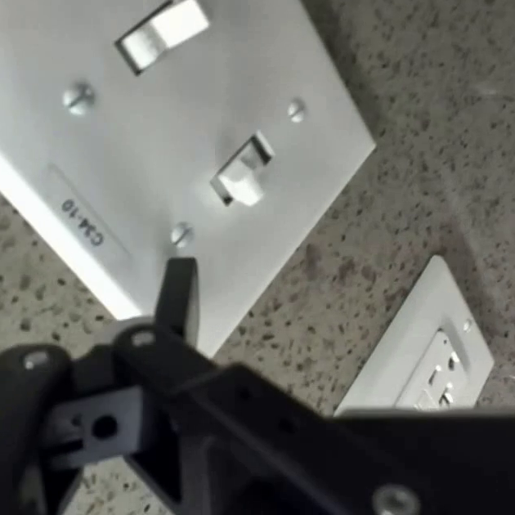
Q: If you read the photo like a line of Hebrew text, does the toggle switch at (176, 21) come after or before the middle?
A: After.
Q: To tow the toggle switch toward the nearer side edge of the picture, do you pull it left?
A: Yes.
